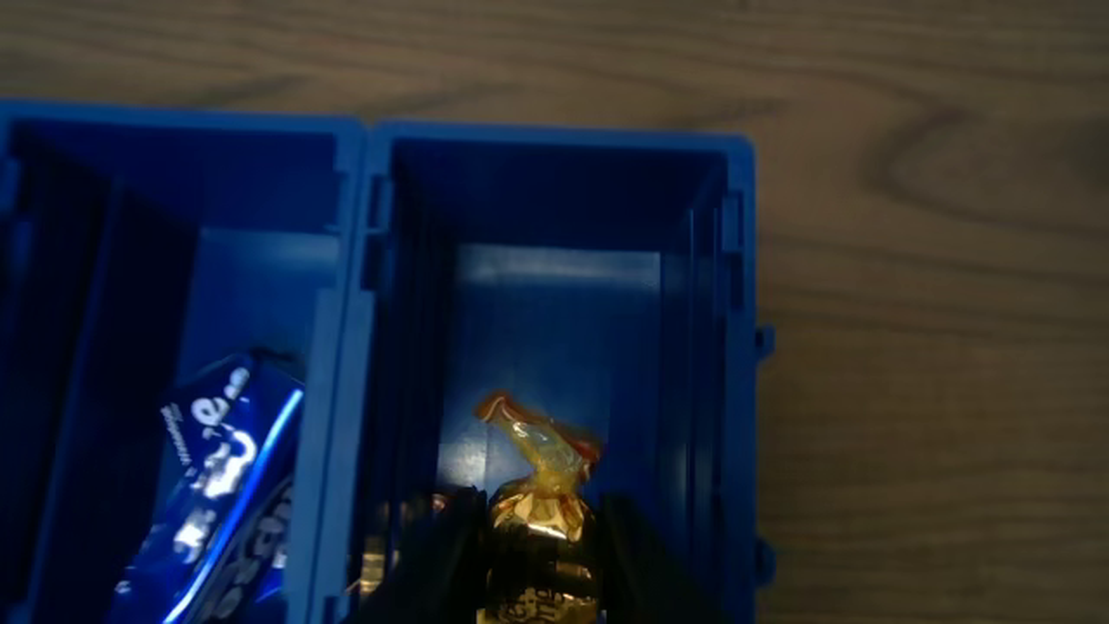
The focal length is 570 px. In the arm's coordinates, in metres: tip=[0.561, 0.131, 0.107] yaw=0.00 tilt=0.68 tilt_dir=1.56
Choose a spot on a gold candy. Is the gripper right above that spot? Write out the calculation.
Gold candy: pixel (541, 505)
Going straight down, the gripper lands at: (553, 491)
Gap right in the picture: about -0.002 m
Gap up in the picture: about -0.001 m
Picture right, in the arm's axes = (cos(yaw), sin(yaw)) = (cos(0.00), sin(0.00)) = (1.000, 0.000)
Picture up, in the arm's axes = (-sin(yaw), cos(yaw)) = (0.000, 1.000)
Move = gap right * picture right + gap up * picture up = -0.002 * (1.000, 0.000) + (-0.001) * (0.000, 1.000) = (-0.002, -0.001) m
New position = tip + move = (0.561, 0.131) + (-0.002, -0.001) = (0.559, 0.130) m
Length of the move = sqrt((-0.002)^2 + (-0.001)^2) = 0.002 m
Lined up (within 0.02 m)? 0.002 < 0.02, so yes
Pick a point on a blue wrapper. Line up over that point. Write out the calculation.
Blue wrapper: pixel (217, 468)
Going straight down, the gripper lands at: (553, 491)
Gap right in the picture: about -0.102 m
Gap up in the picture: about -0.004 m
Picture right, in the arm's axes = (cos(yaw), sin(yaw)) = (cos(0.00), sin(0.00)) = (1.000, 0.000)
Picture up, in the arm's axes = (-sin(yaw), cos(yaw)) = (0.000, 1.000)
Move = gap right * picture right + gap up * picture up = -0.102 * (1.000, 0.000) + (-0.004) * (0.000, 1.000) = (-0.102, -0.004) m
New position = tip + move = (0.561, 0.131) + (-0.102, -0.004) = (0.459, 0.127) m
Length of the move = sqrt((-0.102)^2 + (-0.004)^2) = 0.102 m
Lined up already (within 0.02 m)? 0.102 >= 0.02, so no
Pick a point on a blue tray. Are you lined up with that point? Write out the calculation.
Blue tray: pixel (356, 260)
Going straight down, the gripper lands at: (553, 491)
Gap right in the picture: about -0.052 m
Gap up in the picture: about 0.051 m
Picture right, in the arm's axes = (cos(yaw), sin(yaw)) = (cos(0.00), sin(0.00)) = (1.000, 0.000)
Picture up, in the arm's axes = (-sin(yaw), cos(yaw)) = (0.000, 1.000)
Move = gap right * picture right + gap up * picture up = -0.052 * (1.000, 0.000) + 0.051 * (0.000, 1.000) = (-0.052, 0.051) m
New position = tip + move = (0.561, 0.131) + (-0.052, 0.051) = (0.509, 0.182) m
Length of the move = sqrt((-0.052)^2 + 0.051^2) = 0.073 m
Lined up (within 0.02 m)? 0.073 >= 0.02, so no
